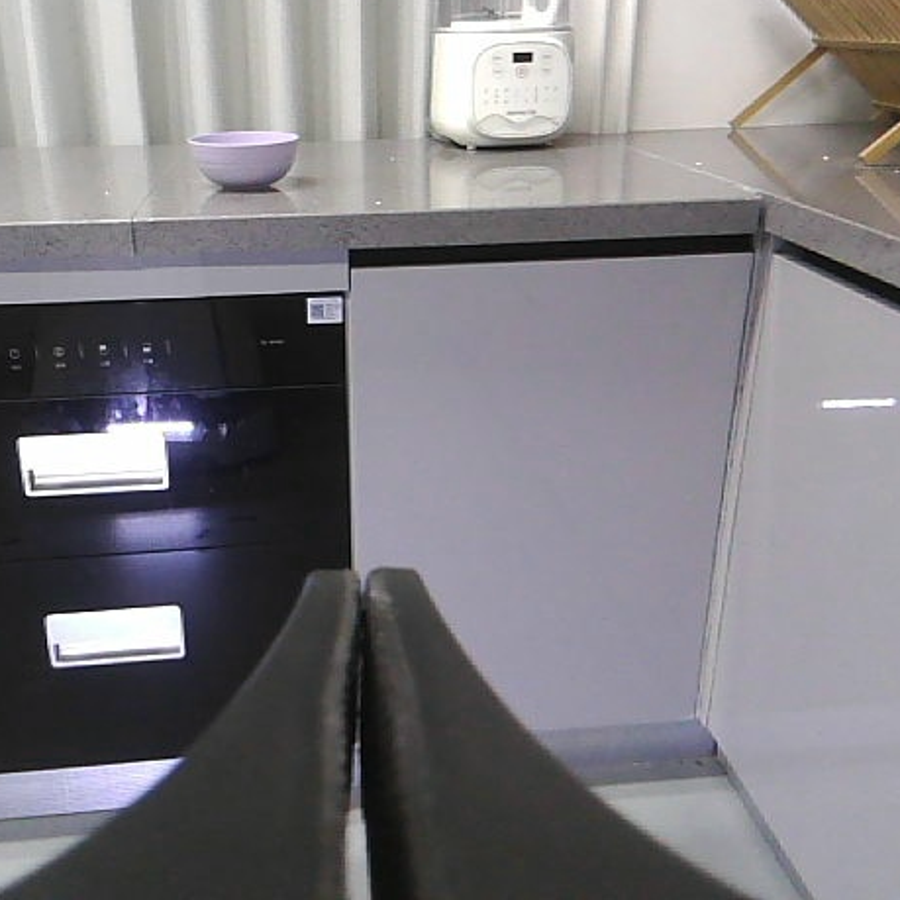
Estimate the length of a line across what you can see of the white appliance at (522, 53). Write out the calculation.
Real size ≈ 20.5 cm
Edges: (432, 53), (571, 53)
Size in pixels = 571 - 432 = 139 px
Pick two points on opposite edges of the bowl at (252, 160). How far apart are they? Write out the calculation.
Real size ≈ 11.4 cm
Edges: (195, 160), (293, 160)
Size in pixels = 293 - 195 = 98 px
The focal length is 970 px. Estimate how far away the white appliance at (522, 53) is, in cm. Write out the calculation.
Depth = focal length × real size / size in pixels = 970 × 20.5 / 139 = 143.1 cm
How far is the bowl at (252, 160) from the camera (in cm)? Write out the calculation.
Depth = focal length × real size / size in pixels = 970 × 11.4 / 98 = 112.8 cm
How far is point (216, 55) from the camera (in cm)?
156.2
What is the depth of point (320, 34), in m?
1.585
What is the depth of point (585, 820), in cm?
6.8
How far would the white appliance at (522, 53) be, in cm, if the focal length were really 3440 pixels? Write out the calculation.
Depth = focal length × real size / size in pixels = 3440 × 20.5 / 139 = 507.3 cm
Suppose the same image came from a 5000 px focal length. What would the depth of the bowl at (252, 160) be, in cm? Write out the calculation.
Depth = focal length × real size / size in pixels = 5000 × 11.4 / 98 = 581.6 cm
